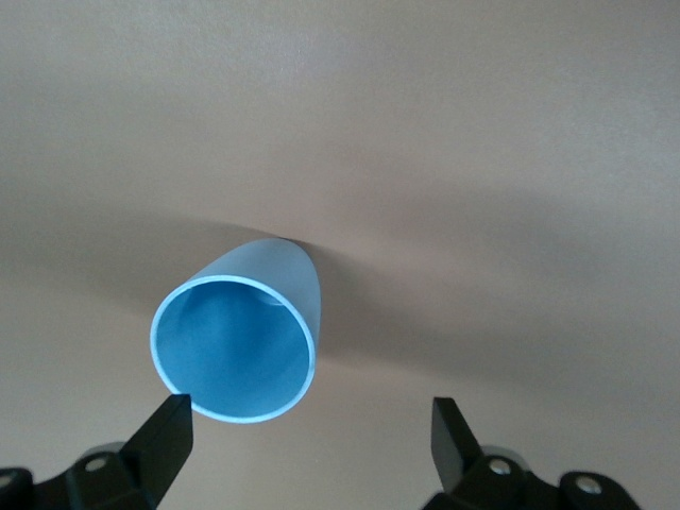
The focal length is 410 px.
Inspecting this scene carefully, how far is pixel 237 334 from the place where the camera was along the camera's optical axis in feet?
0.86

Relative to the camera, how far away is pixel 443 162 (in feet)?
0.85

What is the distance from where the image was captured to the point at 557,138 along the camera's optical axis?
9.90 inches

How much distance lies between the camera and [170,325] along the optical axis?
0.20m

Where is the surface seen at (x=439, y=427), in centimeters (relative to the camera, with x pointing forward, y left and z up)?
(13.6, -3.2, -5.7)

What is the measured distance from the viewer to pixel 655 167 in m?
0.25

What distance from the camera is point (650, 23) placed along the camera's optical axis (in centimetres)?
23.0

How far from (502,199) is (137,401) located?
1.041 feet

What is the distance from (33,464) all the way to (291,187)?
1.118 ft

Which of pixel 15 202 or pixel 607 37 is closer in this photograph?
pixel 607 37

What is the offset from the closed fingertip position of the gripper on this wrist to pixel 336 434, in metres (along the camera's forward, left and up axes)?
(0.167, -0.006, -0.084)

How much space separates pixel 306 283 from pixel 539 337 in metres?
0.18

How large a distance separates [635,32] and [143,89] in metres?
0.29

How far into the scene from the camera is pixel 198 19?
0.788 feet

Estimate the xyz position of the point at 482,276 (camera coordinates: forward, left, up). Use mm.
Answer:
(282, -96, -14)

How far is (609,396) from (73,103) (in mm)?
427

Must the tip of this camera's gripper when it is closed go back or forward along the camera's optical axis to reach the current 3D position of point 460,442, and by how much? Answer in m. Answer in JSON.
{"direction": "back", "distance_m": 0.047}

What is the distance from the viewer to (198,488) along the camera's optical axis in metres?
0.36

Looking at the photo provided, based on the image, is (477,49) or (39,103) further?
(39,103)

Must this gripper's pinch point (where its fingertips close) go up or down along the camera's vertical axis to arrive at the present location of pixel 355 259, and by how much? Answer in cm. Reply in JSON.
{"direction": "up", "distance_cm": 5.8}

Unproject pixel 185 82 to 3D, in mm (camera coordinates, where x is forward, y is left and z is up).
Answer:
(252, 97, 107)

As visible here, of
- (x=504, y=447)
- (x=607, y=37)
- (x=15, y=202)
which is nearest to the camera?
(x=607, y=37)

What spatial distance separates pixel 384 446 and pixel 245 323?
158 mm

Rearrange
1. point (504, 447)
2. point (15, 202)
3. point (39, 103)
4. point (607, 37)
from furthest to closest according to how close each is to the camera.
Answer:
point (504, 447) → point (15, 202) → point (39, 103) → point (607, 37)

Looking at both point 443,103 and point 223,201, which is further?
point 223,201

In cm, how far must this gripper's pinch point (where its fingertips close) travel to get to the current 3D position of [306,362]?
6.0

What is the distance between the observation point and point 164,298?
0.986 feet
